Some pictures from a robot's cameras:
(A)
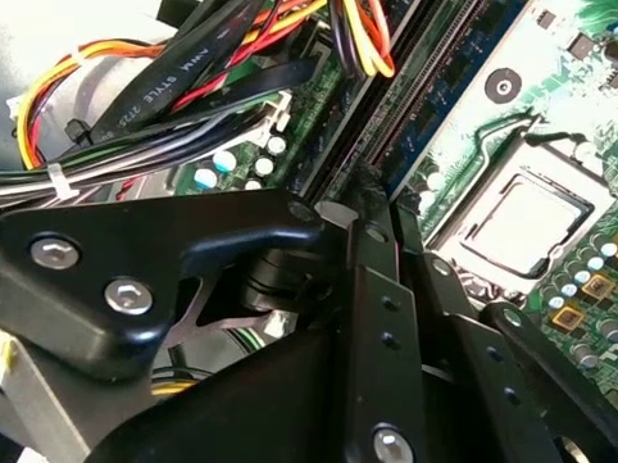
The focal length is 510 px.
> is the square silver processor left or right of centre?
right
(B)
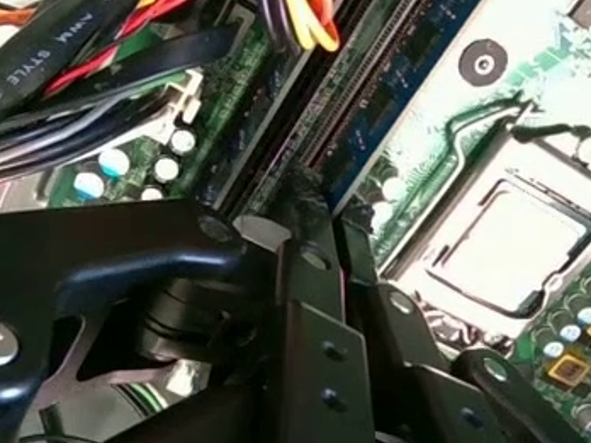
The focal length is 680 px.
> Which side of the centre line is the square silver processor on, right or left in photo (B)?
right
